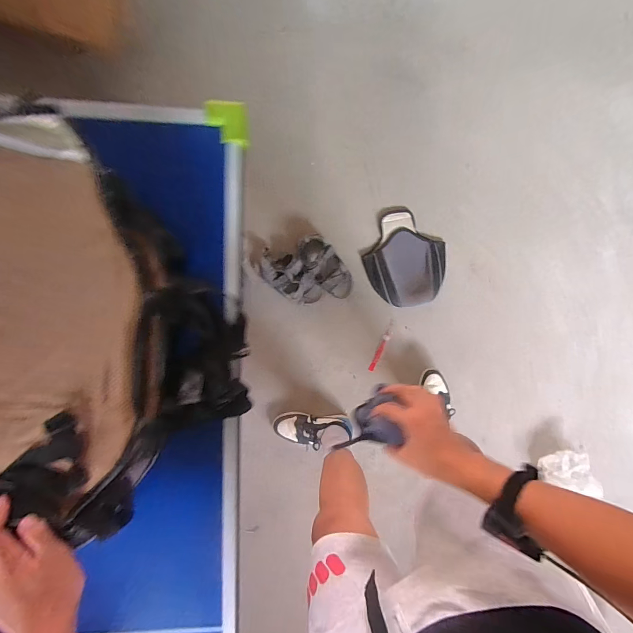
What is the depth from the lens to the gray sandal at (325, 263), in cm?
114.1
